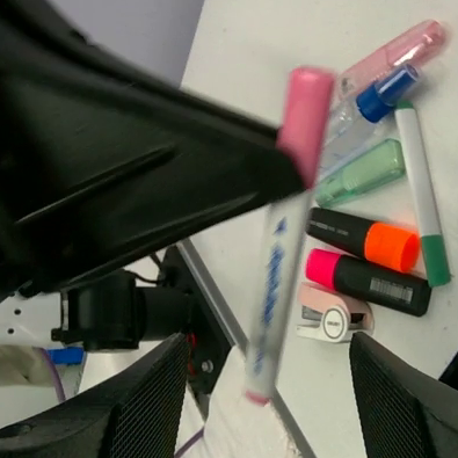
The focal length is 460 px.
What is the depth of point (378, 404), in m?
0.11
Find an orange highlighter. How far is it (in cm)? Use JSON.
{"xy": [386, 245], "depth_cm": 29.1}
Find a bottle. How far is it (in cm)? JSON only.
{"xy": [353, 120], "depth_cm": 30.9}
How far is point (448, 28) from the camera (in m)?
0.28
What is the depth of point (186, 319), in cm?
51.9
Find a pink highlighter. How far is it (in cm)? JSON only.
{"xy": [422, 41], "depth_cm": 28.1}
